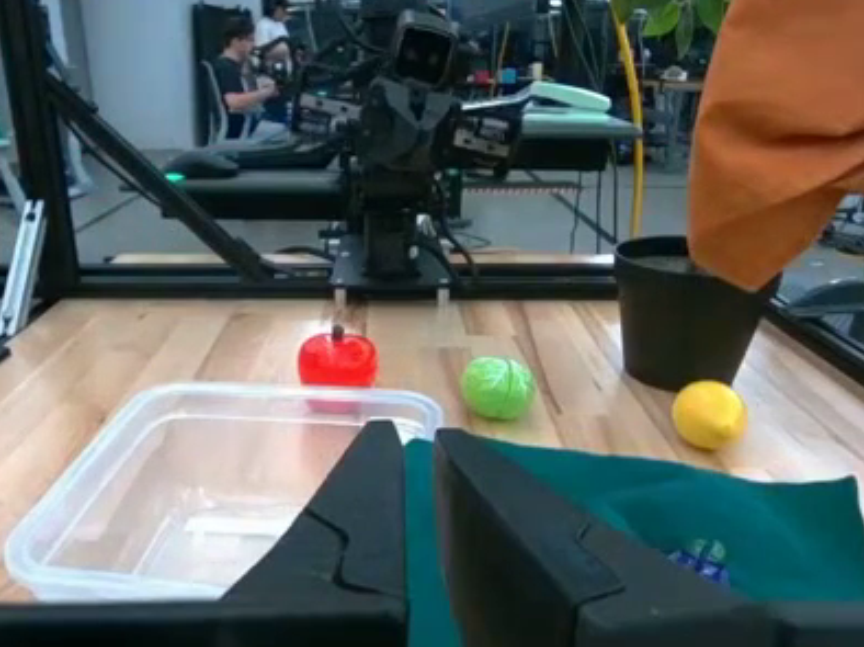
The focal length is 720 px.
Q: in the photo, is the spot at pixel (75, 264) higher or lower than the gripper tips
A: higher
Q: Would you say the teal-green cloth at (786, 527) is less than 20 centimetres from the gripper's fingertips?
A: no
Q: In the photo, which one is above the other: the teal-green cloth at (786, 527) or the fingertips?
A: the fingertips
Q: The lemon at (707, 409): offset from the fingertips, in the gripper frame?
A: right by 8.8 inches / down by 5.8 inches / forward by 12.3 inches
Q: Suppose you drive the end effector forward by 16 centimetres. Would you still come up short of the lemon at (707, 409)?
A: yes
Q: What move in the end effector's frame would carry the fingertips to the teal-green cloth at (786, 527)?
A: right by 8.9 inches / down by 6.7 inches / forward by 8.7 inches
